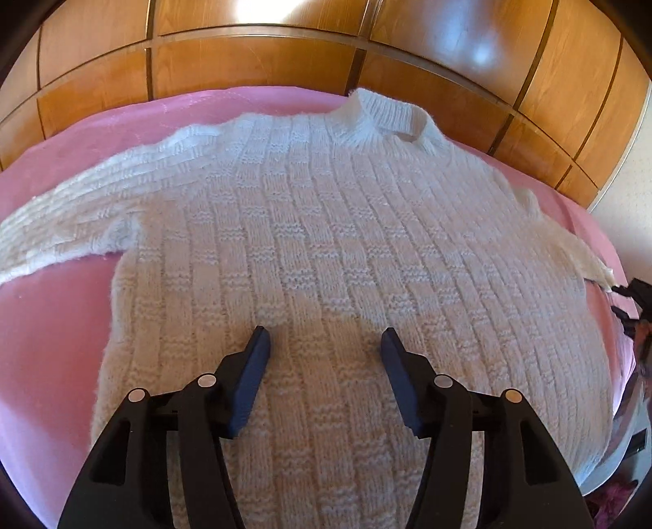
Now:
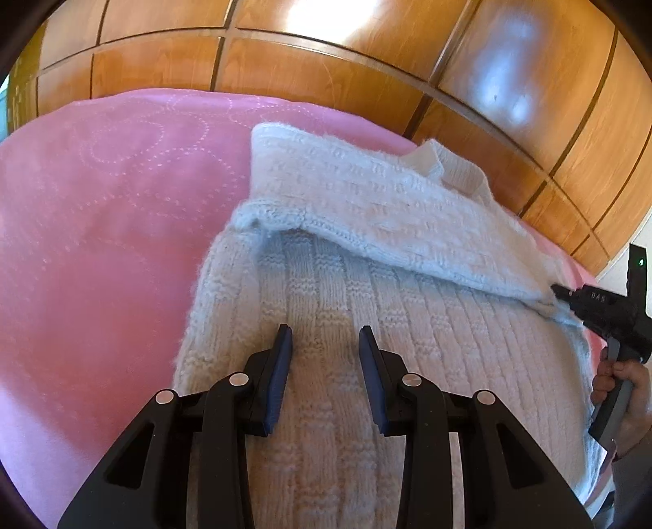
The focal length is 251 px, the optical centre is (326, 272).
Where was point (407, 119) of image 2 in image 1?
[345, 78]
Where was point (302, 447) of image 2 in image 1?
moved
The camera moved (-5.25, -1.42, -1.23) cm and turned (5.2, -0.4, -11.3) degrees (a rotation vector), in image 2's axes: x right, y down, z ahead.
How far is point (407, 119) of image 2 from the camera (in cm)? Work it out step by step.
In image 1: (345, 78)
Lens distortion: too large to triangulate
Estimated depth ≈ 40.2 cm
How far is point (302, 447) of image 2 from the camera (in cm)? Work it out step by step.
In image 1: it moved, so can't triangulate
Estimated depth ≈ 9.2 cm
